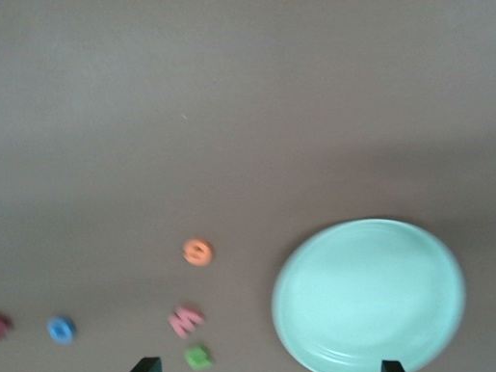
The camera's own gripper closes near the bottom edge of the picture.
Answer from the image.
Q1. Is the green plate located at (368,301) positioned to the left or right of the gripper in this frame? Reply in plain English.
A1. Relative to the end effector, the green plate located at (368,301) falls on the right.

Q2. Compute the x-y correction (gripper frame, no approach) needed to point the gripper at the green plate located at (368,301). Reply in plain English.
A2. The in-plane displacement from the gripper axis to the green plate located at (368,301) amounts to 9.0 centimeters right and 4.5 centimeters down.

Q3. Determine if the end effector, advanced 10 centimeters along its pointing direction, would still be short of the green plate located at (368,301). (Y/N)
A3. Y

